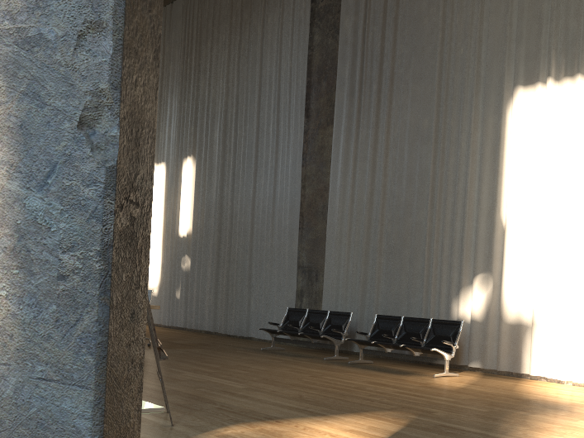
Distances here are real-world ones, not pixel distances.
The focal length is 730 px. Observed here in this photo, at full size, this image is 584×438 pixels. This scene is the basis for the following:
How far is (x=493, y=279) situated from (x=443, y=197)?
1755 millimetres

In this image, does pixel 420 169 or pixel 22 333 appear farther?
pixel 420 169

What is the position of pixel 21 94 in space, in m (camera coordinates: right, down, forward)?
(-0.61, -0.28, 1.71)

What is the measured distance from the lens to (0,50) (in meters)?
1.73

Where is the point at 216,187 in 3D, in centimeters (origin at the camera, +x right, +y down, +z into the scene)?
(-182, -74, 1769)

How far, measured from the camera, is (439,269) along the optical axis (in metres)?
12.1

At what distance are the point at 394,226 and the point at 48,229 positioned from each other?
11.6 meters

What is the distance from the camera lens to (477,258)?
37.6ft

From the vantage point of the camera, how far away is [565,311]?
10180 millimetres

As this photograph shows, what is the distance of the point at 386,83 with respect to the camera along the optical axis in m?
13.5

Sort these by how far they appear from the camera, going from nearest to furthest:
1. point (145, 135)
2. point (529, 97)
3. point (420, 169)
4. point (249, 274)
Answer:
point (145, 135)
point (529, 97)
point (420, 169)
point (249, 274)

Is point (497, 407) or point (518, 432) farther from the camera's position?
point (497, 407)

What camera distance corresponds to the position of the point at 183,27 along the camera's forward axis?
19.6 m

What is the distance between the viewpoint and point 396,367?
453 inches

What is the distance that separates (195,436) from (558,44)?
8.45 meters

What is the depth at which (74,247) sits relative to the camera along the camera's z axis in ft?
5.45

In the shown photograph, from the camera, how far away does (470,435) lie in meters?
5.82

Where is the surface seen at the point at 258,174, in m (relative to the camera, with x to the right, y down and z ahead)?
(-0.73, -0.96, 16.39)

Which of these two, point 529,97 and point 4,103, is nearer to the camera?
point 4,103

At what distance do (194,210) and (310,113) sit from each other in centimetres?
446

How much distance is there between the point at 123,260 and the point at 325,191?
13.1m

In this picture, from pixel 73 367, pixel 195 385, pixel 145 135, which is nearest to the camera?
pixel 73 367

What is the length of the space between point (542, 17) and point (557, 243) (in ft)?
11.1
